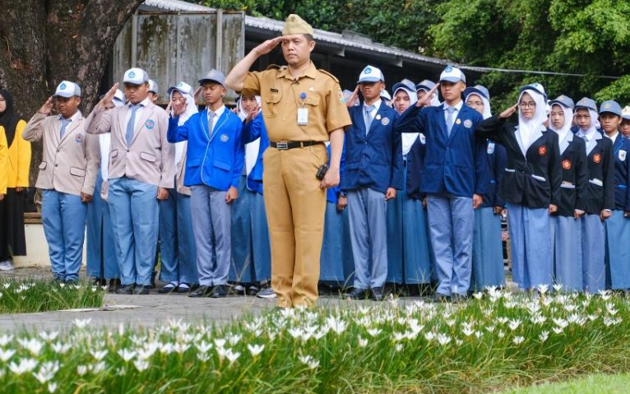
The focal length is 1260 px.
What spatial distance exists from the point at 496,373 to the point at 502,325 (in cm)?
49

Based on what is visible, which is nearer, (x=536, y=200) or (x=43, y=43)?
(x=536, y=200)

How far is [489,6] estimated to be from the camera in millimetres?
31039

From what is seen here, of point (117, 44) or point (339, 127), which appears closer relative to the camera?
point (339, 127)

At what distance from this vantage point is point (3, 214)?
15389mm

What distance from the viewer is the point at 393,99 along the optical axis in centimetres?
1320

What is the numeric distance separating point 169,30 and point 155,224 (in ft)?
33.0

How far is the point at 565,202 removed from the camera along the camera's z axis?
12331 mm

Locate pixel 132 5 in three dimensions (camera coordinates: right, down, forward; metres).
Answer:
(-2.29, -2.41, 15.80)

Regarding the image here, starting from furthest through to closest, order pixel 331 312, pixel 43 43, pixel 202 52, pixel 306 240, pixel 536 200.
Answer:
pixel 202 52
pixel 43 43
pixel 536 200
pixel 306 240
pixel 331 312

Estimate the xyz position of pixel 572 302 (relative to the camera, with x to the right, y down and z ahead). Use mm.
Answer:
(1758, 718, 8576)

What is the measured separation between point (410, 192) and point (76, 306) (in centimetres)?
390

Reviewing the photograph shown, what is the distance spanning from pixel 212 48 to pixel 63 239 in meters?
9.27

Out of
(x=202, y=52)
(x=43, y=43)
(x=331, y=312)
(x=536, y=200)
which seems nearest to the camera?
(x=331, y=312)

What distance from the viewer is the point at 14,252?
15504 mm

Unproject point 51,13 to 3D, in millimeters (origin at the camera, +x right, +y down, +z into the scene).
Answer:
(-3371, -2345, 16058)

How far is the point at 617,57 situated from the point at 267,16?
15.1 m

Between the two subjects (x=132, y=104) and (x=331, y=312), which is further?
(x=132, y=104)

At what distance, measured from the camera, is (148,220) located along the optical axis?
494 inches

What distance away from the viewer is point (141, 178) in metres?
12.5

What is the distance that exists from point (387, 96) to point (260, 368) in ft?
24.9

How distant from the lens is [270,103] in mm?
9492

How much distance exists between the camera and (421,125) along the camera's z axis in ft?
39.2
